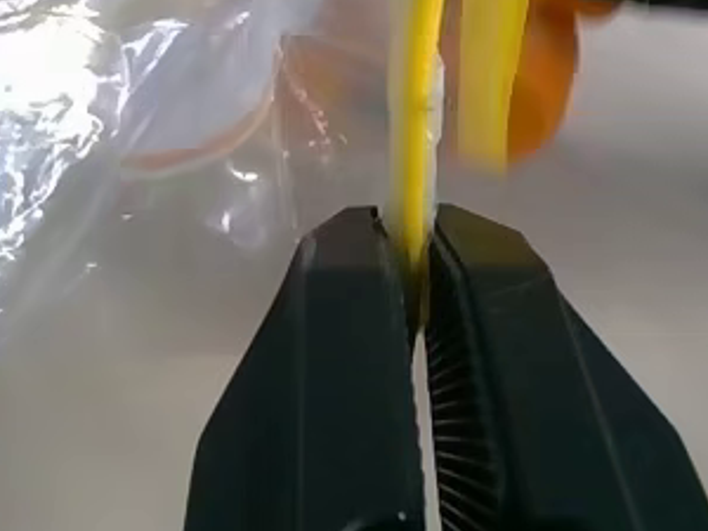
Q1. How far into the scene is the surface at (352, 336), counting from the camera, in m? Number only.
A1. 0.071

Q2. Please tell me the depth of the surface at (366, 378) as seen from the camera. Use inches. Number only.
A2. 2.7

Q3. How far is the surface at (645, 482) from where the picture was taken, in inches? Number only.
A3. 2.5

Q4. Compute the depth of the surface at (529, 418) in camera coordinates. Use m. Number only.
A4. 0.066

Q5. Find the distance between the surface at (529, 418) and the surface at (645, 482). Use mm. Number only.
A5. 8

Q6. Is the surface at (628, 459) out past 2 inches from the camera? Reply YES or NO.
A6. YES.

